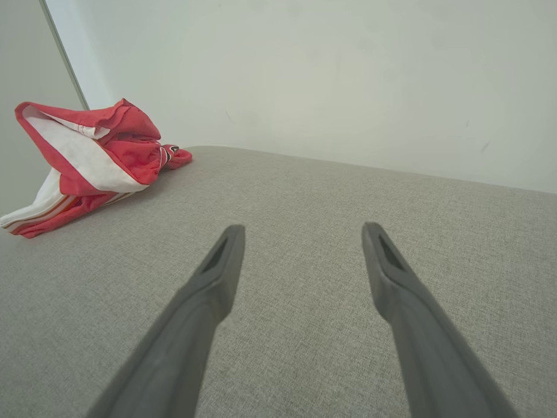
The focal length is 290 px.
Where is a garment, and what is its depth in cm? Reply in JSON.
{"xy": [89, 160], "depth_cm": 34.3}
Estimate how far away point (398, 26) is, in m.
0.477
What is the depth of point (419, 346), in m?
0.066
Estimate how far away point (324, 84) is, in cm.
58.9
